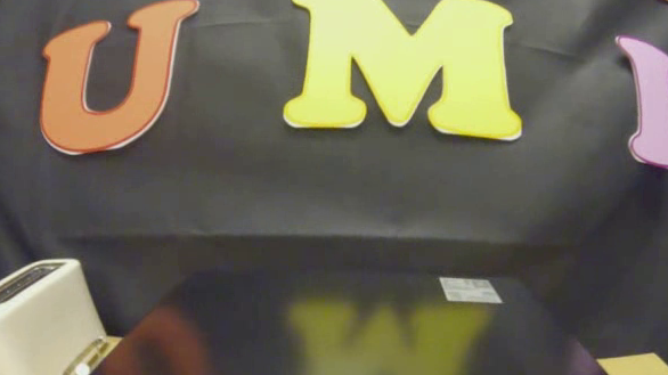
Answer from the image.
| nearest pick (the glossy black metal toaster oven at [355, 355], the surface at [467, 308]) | The glossy black metal toaster oven at [355, 355]. |
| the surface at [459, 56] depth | 0.514 metres. |
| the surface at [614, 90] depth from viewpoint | 0.487 metres. |
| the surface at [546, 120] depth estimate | 0.507 metres. |
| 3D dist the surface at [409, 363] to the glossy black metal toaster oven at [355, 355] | 0.032 metres. |
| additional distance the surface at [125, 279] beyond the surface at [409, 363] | 0.354 metres. |
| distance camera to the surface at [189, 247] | 0.527 metres. |
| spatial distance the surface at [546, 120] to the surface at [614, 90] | 0.181 metres. |
